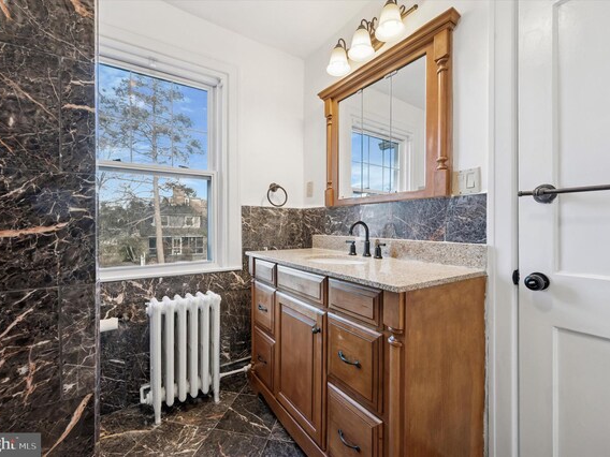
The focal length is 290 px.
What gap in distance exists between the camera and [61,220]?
2.62ft

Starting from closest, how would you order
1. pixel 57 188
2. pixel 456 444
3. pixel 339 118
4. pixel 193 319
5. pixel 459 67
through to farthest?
pixel 57 188
pixel 456 444
pixel 459 67
pixel 193 319
pixel 339 118

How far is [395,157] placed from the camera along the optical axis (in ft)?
5.51

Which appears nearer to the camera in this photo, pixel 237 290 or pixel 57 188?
pixel 57 188

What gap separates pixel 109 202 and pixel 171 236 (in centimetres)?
42

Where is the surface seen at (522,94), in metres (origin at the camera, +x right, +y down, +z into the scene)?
(0.87, -0.53, 1.13)

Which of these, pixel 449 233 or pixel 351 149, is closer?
pixel 449 233

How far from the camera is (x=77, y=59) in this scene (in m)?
0.81

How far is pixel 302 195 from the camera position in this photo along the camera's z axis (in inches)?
97.1

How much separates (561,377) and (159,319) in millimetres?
1880

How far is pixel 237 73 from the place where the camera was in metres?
2.17

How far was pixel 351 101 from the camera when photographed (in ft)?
6.53

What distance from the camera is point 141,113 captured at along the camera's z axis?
1931 mm

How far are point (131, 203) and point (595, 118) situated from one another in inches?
91.3

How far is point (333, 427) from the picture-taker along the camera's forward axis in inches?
46.6

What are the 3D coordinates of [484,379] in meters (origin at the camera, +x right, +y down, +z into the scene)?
(0.76, 0.64, 1.20)

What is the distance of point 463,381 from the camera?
1113mm

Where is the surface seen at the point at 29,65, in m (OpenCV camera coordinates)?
(-0.72, -0.42, 0.76)

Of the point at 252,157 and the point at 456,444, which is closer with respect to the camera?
the point at 456,444

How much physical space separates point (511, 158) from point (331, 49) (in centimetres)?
163

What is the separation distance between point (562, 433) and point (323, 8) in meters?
2.53

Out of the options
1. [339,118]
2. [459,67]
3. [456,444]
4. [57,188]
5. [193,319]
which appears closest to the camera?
[57,188]

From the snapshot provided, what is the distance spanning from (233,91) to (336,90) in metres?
0.77
